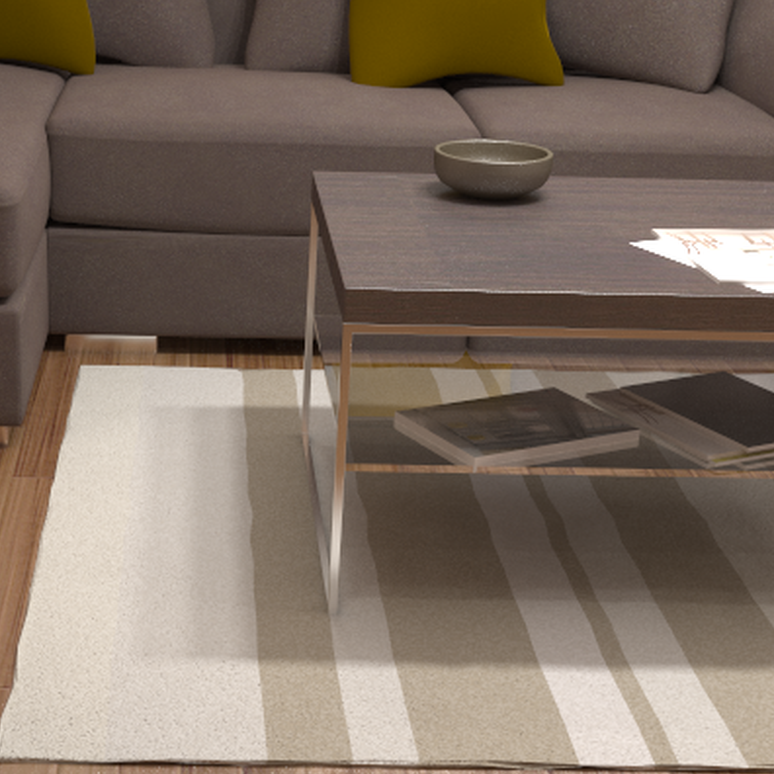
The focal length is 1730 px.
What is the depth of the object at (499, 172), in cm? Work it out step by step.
Opposite edges: (433, 164), (550, 173)
Actual size: about 21.9 cm
Apparent size = sqrt((550 - 433)^2 + (173 - 164)^2) = 117 px
Depth = focal length * actual size / apparent size = 1730 * 21.9 / 117 = 323.8 cm
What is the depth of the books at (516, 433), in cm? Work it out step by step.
Opposite edges: (395, 414), (638, 443)
Actual size: about 41.3 cm
Apparent size = sqrt((638 - 395)^2 + (443 - 414)^2) = 245 px
Depth = focal length * actual size / apparent size = 1730 * 41.3 / 245 = 291.6 cm
